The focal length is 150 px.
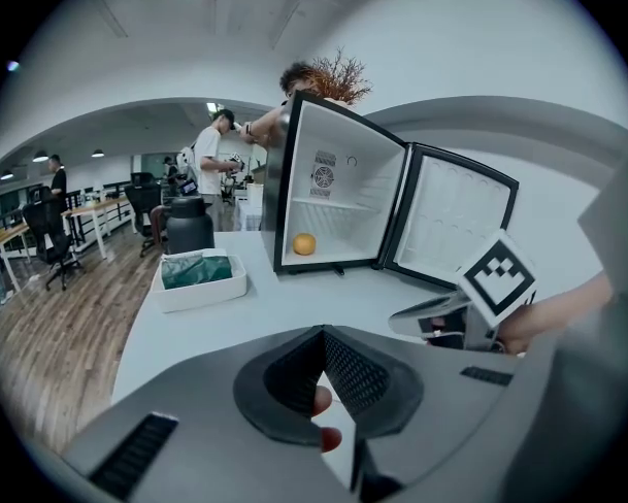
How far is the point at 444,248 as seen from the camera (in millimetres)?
451

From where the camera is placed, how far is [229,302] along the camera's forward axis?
34.4cm

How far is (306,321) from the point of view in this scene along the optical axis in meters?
0.337

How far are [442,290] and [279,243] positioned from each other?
643 mm

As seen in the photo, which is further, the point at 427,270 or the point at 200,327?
the point at 427,270

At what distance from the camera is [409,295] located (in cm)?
46.6

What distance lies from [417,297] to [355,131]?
57.0cm

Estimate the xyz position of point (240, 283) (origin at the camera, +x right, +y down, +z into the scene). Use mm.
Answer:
(-177, 78, 354)

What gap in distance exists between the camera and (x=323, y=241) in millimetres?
638

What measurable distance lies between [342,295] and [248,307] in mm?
258

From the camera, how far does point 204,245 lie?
15.59 inches

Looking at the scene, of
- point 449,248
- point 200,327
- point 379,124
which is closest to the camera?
point 200,327

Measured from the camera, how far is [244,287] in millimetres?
367

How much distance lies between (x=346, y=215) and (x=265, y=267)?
17.14 inches

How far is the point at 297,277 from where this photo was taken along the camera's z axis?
48.9cm

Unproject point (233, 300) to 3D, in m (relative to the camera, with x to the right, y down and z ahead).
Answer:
(-0.199, 0.121, 0.353)

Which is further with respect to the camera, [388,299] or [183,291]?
[388,299]

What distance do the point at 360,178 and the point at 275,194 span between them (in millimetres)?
432

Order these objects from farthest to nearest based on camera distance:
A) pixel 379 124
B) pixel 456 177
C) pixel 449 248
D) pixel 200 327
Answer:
pixel 379 124 > pixel 449 248 > pixel 456 177 > pixel 200 327

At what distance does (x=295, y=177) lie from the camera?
0.546m

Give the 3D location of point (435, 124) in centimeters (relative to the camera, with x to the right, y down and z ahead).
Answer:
(56.9, -60.5, 48.7)

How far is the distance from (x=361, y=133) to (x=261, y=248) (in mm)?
559

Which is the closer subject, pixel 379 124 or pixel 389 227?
pixel 389 227
